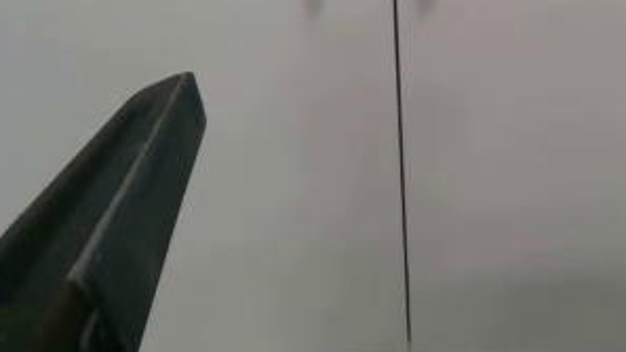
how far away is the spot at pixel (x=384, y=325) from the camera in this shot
Approximately 68.4 centimetres
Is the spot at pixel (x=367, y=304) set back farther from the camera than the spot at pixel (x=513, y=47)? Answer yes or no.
Yes
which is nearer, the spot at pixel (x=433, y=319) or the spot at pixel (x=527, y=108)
The spot at pixel (x=527, y=108)
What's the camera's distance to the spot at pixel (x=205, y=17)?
Approximately 49.2 centimetres
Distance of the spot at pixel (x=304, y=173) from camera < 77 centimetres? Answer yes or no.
Yes
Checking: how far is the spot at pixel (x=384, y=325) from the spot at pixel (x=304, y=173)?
Approximately 20.1 centimetres
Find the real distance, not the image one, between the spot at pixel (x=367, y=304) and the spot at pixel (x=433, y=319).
Approximately 6.6 centimetres
